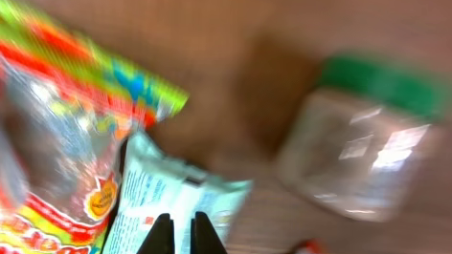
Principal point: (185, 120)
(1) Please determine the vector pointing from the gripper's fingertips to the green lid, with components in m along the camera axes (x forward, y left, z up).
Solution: (0.135, -0.174, 0.049)
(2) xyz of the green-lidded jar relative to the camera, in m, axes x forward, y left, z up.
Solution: (0.157, -0.088, -0.013)
